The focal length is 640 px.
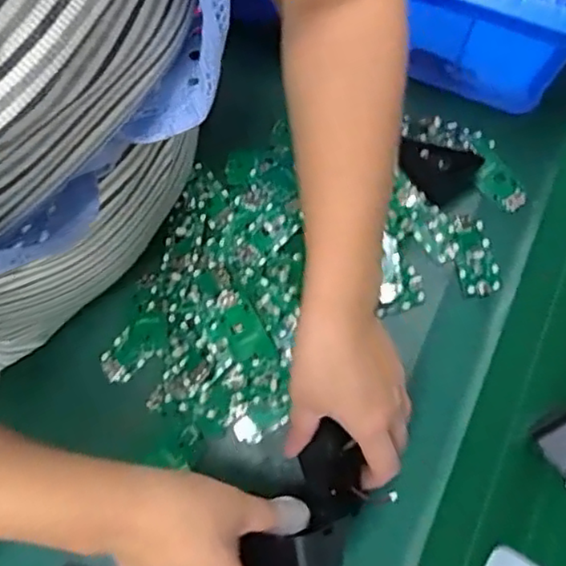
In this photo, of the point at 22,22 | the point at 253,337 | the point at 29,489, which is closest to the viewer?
the point at 22,22

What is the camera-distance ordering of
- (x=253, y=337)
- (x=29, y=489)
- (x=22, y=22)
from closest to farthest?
1. (x=22, y=22)
2. (x=29, y=489)
3. (x=253, y=337)

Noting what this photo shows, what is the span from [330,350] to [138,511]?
135 mm

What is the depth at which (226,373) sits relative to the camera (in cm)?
50.9

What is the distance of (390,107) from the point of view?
34.0cm

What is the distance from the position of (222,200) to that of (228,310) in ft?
0.327

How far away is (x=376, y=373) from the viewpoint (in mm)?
399

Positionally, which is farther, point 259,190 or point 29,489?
point 259,190

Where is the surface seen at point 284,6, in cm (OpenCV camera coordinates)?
(0.1, -15.0, 32.8)

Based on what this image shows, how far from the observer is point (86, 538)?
1.116 ft

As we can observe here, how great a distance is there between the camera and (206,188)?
0.543 m

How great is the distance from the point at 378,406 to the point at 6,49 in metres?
0.288

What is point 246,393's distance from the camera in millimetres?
501

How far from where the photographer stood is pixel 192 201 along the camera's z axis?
0.539 metres

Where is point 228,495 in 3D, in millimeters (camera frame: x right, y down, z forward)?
(-32, 119, 384)

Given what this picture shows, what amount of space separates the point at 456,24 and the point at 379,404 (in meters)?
0.284

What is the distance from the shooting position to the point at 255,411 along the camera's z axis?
19.80 inches

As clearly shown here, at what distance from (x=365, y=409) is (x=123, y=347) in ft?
0.705

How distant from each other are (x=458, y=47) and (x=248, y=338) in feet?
0.942

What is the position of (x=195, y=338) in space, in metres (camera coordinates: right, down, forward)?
(-0.070, 0.042, 0.509)

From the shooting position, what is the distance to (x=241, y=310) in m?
0.501

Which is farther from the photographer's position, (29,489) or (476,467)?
(476,467)

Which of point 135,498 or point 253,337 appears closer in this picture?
point 135,498
